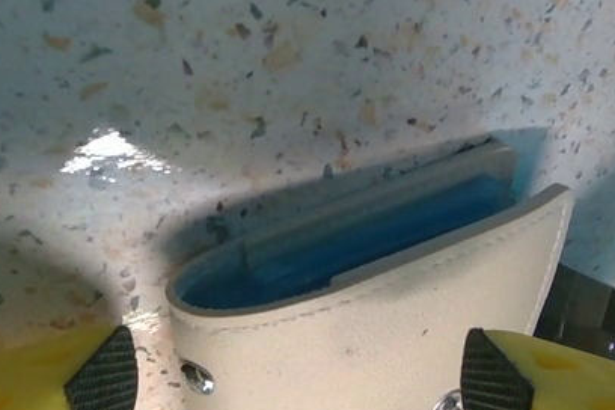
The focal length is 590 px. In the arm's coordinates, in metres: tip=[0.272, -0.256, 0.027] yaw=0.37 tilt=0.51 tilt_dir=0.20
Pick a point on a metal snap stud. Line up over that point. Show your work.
Metal snap stud: pixel (198, 377)
Spot straight below the gripper: (293, 349)
Gap right in the image: about -0.014 m
Gap up in the image: about -0.004 m
Image right, in the arm's axes = (cos(yaw), sin(yaw)) = (cos(0.37), sin(0.37)) = (0.932, 0.362)
Image up, in the arm's axes = (-sin(yaw), cos(yaw)) = (-0.362, 0.932)
Move = gap right * image right + gap up * image up = -0.014 * (0.932, 0.362) + (-0.004) * (-0.362, 0.932) = (-0.012, -0.009) m
Goal = tip + move = (0.272, -0.256) + (-0.012, -0.009) = (0.260, -0.265) m
Distance to move = sqrt((-0.012)^2 + (-0.009)^2) = 0.015 m
Lined up before moving (within 0.02 m)? 0.015 < 0.02, so yes
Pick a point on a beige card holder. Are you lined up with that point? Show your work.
Beige card holder: pixel (323, 403)
Spot straight below the gripper: (293, 349)
Gap right in the image: about 0.006 m
Gap up in the image: about -0.018 m
Image right, in the arm's axes = (cos(yaw), sin(yaw)) = (cos(0.37), sin(0.37)) = (0.932, 0.362)
Image up, in the arm's axes = (-sin(yaw), cos(yaw)) = (-0.362, 0.932)
Move = gap right * image right + gap up * image up = 0.006 * (0.932, 0.362) + (-0.018) * (-0.362, 0.932) = (0.012, -0.015) m
Goal = tip + move = (0.272, -0.256) + (0.012, -0.015) = (0.284, -0.271) m
Distance to move = sqrt(0.012^2 + (-0.015)^2) = 0.019 m
Lined up (within 0.02 m)? 0.019 < 0.02, so yes
